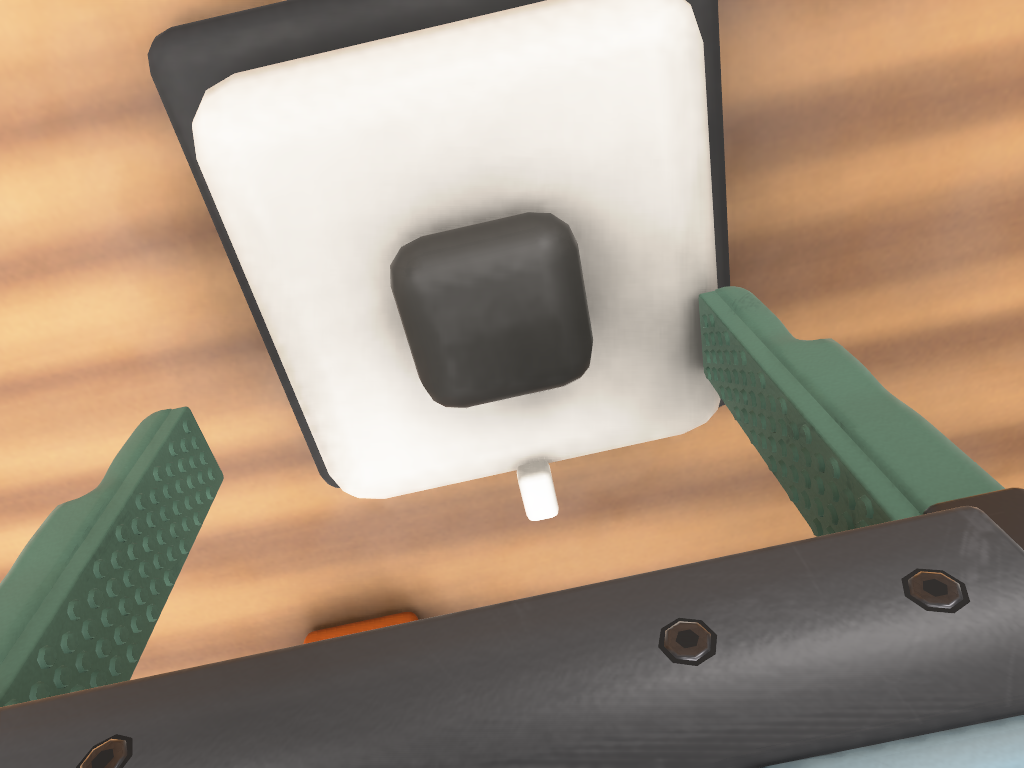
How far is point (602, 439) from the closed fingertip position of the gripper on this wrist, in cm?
3.8

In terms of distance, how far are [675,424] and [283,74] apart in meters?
0.109

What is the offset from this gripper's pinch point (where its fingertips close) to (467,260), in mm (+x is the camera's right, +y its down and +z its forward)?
(5, -23, -30)

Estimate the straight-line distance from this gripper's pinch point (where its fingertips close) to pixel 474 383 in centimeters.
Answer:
2.0

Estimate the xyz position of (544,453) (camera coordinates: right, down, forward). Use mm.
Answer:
(8, 16, 164)

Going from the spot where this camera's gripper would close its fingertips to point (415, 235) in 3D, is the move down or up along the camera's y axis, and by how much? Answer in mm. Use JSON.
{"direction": "up", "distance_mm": 30}

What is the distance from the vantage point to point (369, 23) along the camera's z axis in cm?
13.8

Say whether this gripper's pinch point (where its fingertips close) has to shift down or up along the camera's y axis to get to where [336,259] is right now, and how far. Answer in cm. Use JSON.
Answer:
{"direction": "up", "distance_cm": 2.5}

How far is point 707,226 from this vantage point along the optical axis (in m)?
0.143

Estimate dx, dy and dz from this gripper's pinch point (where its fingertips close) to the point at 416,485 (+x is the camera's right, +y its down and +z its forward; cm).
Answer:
(-1.0, 2.3, 1.3)

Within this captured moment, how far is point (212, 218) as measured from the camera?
15.8 centimetres

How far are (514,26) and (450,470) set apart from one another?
9.4cm

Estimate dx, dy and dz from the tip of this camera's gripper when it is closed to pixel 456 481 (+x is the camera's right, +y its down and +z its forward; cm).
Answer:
(0.0, 2.3, 1.7)

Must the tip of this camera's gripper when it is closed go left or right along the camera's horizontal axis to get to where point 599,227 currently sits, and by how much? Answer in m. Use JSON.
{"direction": "right", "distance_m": 0.030}

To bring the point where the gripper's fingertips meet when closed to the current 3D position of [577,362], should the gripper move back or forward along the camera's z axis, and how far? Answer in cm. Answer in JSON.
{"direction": "back", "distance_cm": 1.8}

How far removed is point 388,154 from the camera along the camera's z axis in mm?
127

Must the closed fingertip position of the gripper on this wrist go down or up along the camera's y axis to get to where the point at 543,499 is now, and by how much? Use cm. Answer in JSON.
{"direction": "down", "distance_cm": 2.6}

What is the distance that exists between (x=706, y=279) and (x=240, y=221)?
0.095 meters

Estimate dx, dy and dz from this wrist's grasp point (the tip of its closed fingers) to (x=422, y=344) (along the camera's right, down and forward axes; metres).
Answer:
(-0.004, -0.008, -0.022)

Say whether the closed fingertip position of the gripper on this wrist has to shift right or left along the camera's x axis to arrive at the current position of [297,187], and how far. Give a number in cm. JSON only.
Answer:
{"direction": "left", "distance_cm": 2.6}
